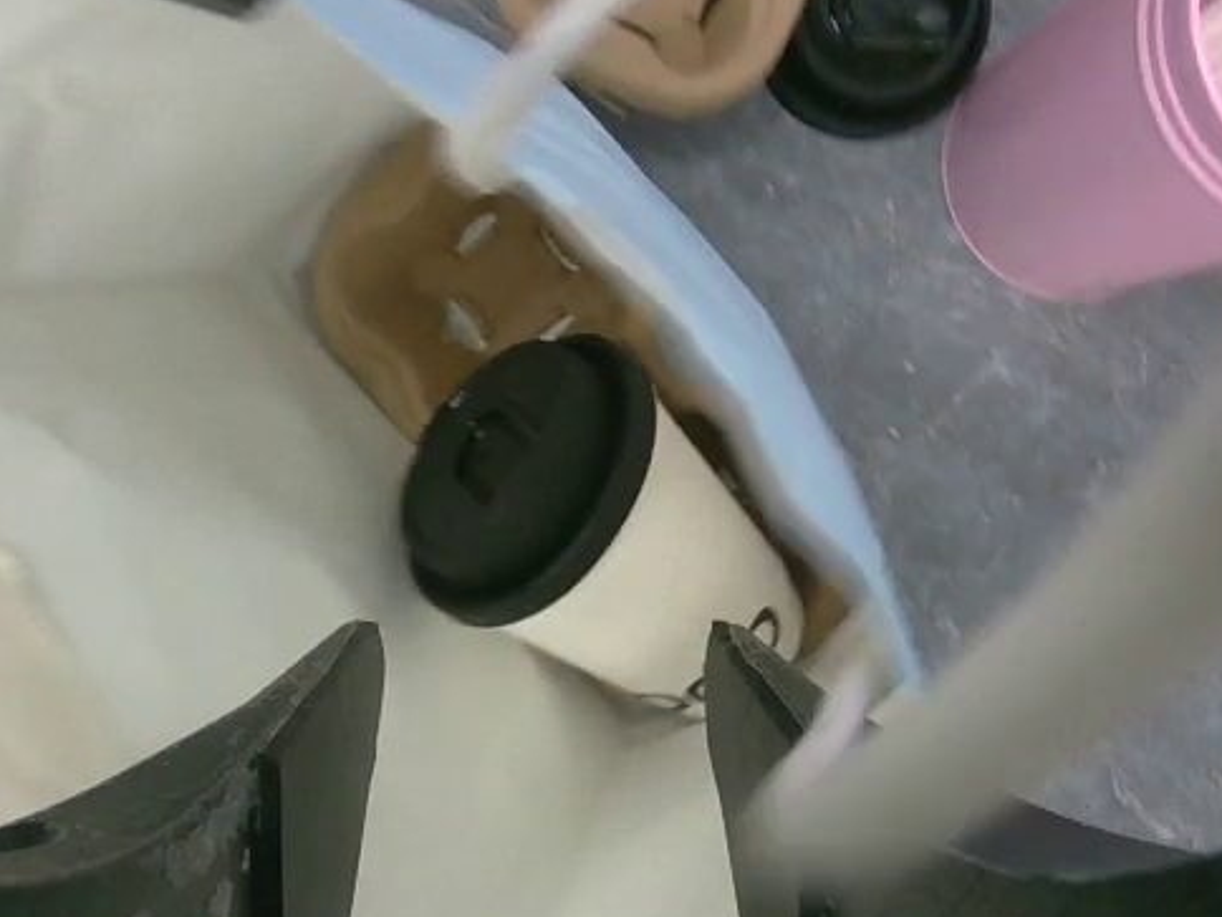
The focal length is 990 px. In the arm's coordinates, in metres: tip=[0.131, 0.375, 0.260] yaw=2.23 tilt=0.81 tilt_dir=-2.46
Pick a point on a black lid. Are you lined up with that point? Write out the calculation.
Black lid: at (528, 468)
Spot straight below the gripper: (556, 570)
Gap right in the image ≈ -0.007 m
Gap up in the image ≈ 0.025 m
Image right, in the arm's axes = (cos(yaw), sin(yaw)) = (cos(2.23), sin(2.23)) = (-0.612, 0.790)
Image up, in the arm's axes = (-sin(yaw), cos(yaw)) = (-0.790, -0.612)
Move = gap right × image right + gap up × image up = -0.007 × (-0.612, 0.790) + 0.025 × (-0.790, -0.612) = (-0.015, -0.021) m
Target = tip + move = (0.131, 0.375) + (-0.015, -0.021) = (0.116, 0.354) m
Distance to move = √((-0.015)² + (-0.021)²) = 0.026 m
Lined up (within 0.02 m)? 0.026 ≥ 0.02, so no
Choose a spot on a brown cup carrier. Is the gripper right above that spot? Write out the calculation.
Brown cup carrier: at (703, 36)
Spot straight below the gripper: (556, 570)
Gap right in the image ≈ 0.052 m
Gap up in the image ≈ 0.183 m
Image right, in the arm's axes = (cos(yaw), sin(yaw)) = (cos(2.23), sin(2.23)) = (-0.612, 0.790)
Image up, in the arm's axes = (-sin(yaw), cos(yaw)) = (-0.790, -0.612)
Move = gap right × image right + gap up × image up = 0.052 × (-0.612, 0.790) + 0.183 × (-0.790, -0.612) = (-0.176, -0.071) m
Target = tip + move = (0.131, 0.375) + (-0.176, -0.071) = (-0.045, 0.304) m
Distance to move = √((-0.176)² + (-0.071)²) = 0.190 m
Lined up (within 0.02 m)? 0.190 ≥ 0.02, so no
